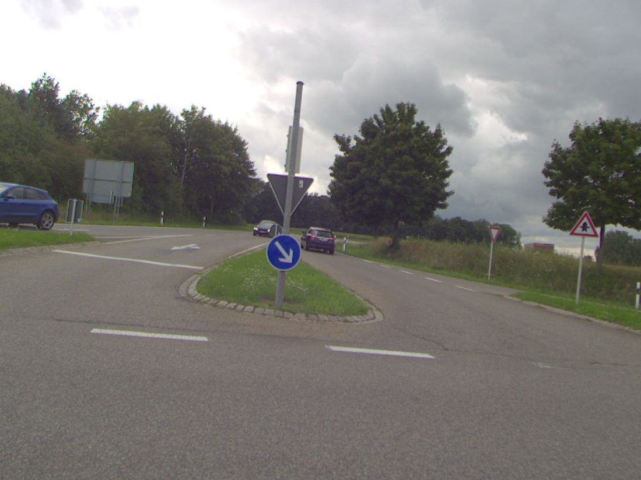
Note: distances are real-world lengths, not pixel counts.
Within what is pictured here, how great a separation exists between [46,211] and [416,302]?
1539 cm

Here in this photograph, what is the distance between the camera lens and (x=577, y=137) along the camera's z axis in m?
31.4

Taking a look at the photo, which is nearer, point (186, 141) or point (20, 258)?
point (20, 258)

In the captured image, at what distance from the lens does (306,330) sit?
8208 millimetres

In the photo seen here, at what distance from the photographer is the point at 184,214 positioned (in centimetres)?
5912

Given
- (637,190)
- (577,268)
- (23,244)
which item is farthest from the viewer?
(577,268)

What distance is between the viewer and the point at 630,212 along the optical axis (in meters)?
28.0

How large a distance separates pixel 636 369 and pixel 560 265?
24648mm

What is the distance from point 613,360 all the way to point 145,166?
43.3m

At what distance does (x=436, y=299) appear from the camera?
1551cm

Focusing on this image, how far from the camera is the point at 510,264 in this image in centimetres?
3304

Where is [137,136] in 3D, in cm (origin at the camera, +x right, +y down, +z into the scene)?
(-1477, -803, 4568)

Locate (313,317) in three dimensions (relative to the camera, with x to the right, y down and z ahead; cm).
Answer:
(-13, 121, 944)

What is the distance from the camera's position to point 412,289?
17.9m

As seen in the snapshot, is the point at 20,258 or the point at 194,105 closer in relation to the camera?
the point at 20,258

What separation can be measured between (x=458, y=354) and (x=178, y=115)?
2183 inches

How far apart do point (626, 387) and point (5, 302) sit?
8.05 metres

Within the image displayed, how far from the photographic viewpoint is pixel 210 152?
5926 cm

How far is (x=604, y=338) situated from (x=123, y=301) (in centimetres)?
933

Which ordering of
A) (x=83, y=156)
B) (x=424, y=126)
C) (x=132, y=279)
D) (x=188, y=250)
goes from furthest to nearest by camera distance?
(x=424, y=126) > (x=83, y=156) > (x=188, y=250) > (x=132, y=279)

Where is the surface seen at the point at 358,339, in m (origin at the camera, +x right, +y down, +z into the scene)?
(0.53, 1.34, 8.07)

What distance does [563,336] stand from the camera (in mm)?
11327

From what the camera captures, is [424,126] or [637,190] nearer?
[637,190]
